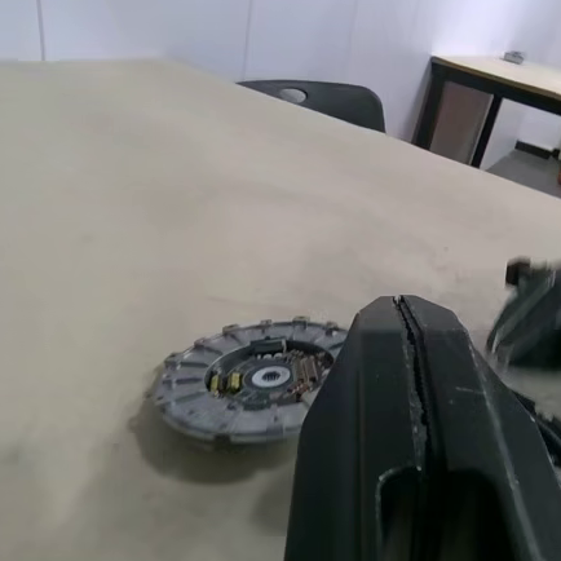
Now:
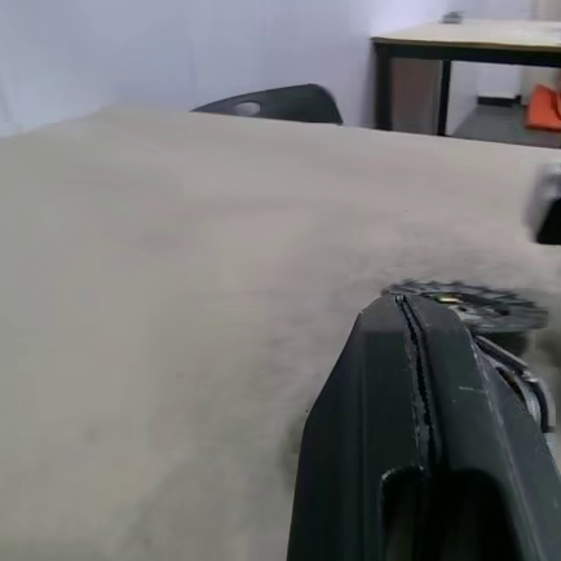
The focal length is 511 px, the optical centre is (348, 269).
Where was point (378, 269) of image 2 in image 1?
hidden
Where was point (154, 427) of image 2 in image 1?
[102, 449]
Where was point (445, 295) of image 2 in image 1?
hidden
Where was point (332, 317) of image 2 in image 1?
hidden
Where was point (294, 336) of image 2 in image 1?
hidden
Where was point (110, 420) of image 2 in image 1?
[50, 427]
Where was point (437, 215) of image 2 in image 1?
[478, 258]
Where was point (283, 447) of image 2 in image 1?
[257, 519]
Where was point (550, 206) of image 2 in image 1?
moved
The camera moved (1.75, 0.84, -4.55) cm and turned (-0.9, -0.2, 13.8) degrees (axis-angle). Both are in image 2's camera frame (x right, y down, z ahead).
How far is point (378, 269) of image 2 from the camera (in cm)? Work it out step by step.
Same point in image 1: hidden, so can't triangulate
Depth ≈ 33.5 cm
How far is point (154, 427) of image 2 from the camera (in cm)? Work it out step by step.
Same point in image 1: (102, 449)
Lens distortion: small
With the camera's turn undone = (102, 449) rotated by (0.9, 0.2, -13.8) degrees = (154, 493)
Parallax in y = 493 - 427 = 66 px
Pixels from centre = 493 - 269 = 224 px
Depth = (focal length * move down - pixels from centre * move ahead) / parallax = (511 * 0.84 - 224 * (-4.55)) / 66 = (429.24 - (-1019.2)) / 66 = 1448.44 / 66 = 21.9 cm
